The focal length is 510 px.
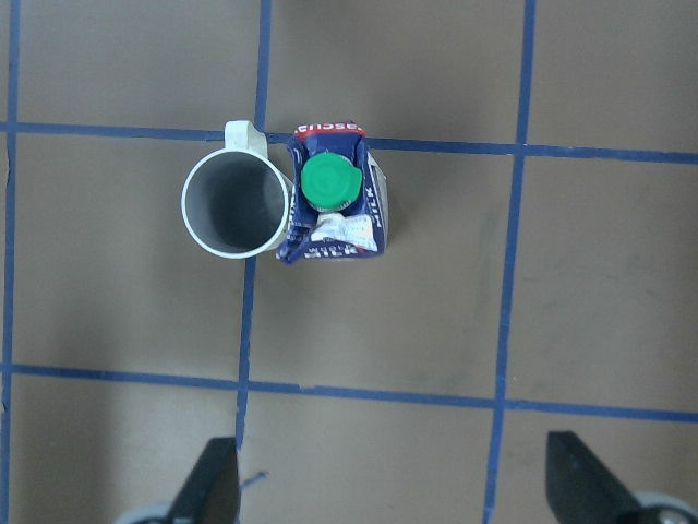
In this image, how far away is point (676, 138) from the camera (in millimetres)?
456

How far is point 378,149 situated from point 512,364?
0.236 meters

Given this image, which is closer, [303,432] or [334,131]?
[334,131]

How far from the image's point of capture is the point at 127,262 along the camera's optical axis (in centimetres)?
49.1

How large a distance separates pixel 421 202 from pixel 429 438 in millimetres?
223

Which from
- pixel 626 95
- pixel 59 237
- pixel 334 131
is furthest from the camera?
pixel 59 237

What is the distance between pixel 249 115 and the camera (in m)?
0.477

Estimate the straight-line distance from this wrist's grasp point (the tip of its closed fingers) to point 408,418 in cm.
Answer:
33.8

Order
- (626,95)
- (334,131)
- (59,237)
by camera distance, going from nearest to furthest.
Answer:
(334,131), (626,95), (59,237)

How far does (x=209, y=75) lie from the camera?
0.477 m

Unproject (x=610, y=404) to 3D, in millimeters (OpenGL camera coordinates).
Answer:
(241, -132, -471)

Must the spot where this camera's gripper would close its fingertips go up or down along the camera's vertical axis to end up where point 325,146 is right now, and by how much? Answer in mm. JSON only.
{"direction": "up", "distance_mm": 126}

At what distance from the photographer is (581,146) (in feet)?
1.513

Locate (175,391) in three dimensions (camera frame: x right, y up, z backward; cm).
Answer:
(-17.2, -12.6, -49.4)

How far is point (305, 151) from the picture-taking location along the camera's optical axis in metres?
0.300

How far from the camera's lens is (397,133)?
0.470 metres

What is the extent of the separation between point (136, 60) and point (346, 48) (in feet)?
0.654

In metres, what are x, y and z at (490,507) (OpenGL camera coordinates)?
(0.132, -0.233, -0.482)

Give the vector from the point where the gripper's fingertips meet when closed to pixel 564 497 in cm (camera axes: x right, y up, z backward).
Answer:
(4.5, -0.5, 2.6)

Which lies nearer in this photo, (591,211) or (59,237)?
(591,211)

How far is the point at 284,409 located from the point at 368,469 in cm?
9.9

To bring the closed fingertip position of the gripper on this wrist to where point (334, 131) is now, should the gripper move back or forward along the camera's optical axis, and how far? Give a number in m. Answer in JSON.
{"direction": "forward", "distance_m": 0.143}

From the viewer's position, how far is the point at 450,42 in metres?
0.463

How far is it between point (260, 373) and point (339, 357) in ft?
0.258

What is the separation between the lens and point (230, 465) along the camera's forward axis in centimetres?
13.7

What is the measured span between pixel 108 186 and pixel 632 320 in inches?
20.02

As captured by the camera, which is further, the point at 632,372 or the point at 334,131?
the point at 632,372
